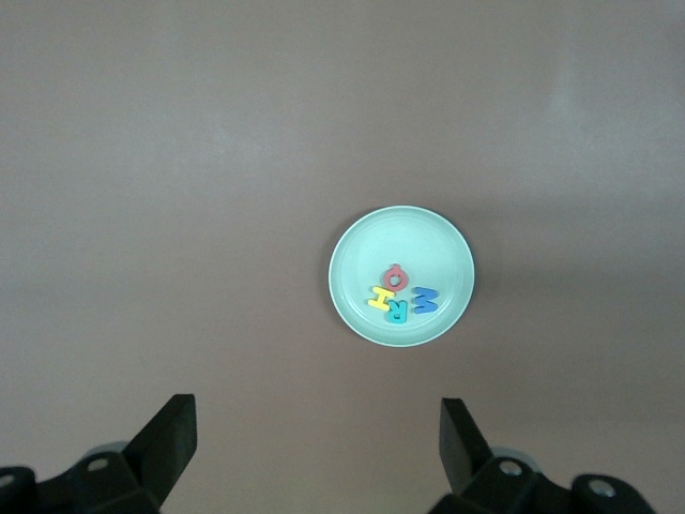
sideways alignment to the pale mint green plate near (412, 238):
Right 103mm.
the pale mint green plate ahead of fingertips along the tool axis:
424mm.
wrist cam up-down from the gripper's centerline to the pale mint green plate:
Up 58mm.
